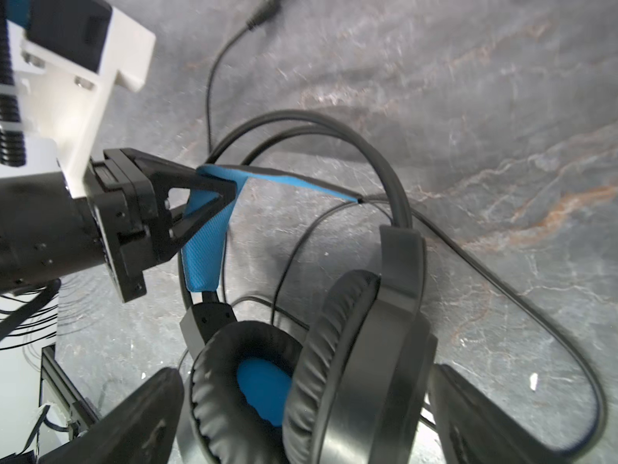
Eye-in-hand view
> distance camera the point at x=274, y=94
243mm
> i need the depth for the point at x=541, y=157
146mm
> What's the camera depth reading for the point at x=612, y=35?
132mm
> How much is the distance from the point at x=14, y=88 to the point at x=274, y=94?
174mm
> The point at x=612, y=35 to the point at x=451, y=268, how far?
133mm
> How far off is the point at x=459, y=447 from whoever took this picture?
80mm
